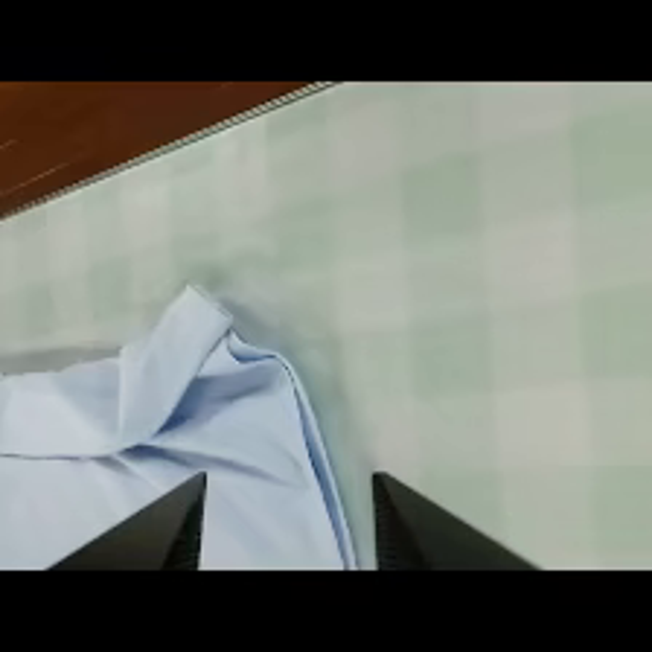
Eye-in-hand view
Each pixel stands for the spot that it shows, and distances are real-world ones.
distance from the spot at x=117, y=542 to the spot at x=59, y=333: 36 cm
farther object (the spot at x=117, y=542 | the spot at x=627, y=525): the spot at x=627, y=525
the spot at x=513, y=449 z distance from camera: 31 cm
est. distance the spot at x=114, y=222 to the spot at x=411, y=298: 22 cm
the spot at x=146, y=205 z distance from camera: 42 cm
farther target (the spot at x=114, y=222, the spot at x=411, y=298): the spot at x=114, y=222
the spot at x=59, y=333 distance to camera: 48 cm
